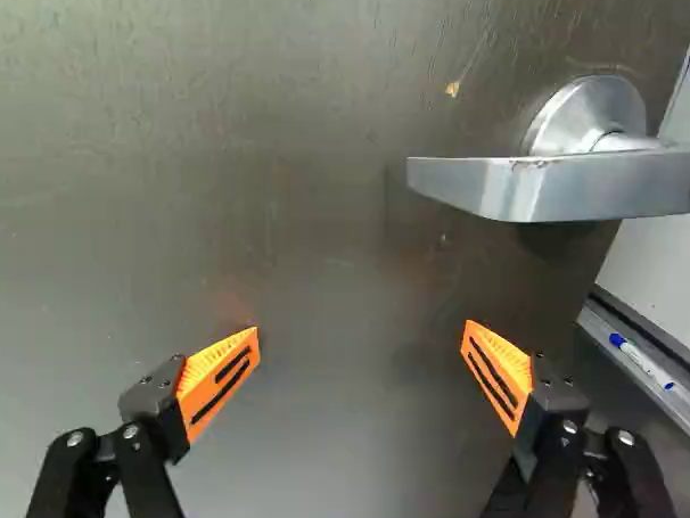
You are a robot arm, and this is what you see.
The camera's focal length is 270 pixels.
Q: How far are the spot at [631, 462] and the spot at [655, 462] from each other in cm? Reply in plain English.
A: In the real scene, the spot at [631, 462] and the spot at [655, 462] are separated by 1.0 cm, point to point.
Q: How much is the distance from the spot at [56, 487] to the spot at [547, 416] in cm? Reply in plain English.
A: The straight-line distance between the spot at [56, 487] and the spot at [547, 416] is 17.4 cm.
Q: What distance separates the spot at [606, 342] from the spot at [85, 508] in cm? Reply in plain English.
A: A string stretched from the spot at [606, 342] to the spot at [85, 508] would measure 71.4 cm.
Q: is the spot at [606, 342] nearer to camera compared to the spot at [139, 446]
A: no
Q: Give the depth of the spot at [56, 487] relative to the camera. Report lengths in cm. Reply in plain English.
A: The z-distance from the camera to the spot at [56, 487] is 8.1 cm.
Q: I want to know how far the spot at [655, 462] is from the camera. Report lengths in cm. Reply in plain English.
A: Seen from the camera, the spot at [655, 462] lies at a depth of 8.3 cm.
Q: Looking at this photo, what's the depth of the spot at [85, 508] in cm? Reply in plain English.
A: From where the picture was taken, the spot at [85, 508] is about 8.0 cm away.
